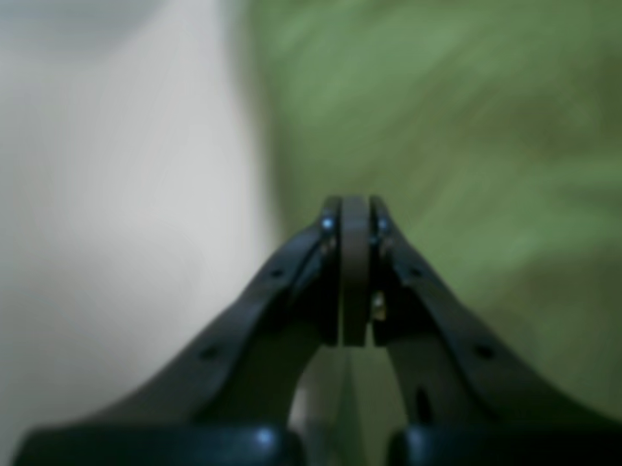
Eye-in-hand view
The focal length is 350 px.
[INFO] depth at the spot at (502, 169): 19.7 centimeters
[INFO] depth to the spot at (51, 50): 18.9 centimeters
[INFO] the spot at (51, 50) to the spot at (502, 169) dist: 24.6 centimeters
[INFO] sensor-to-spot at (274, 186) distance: 18.4 centimeters
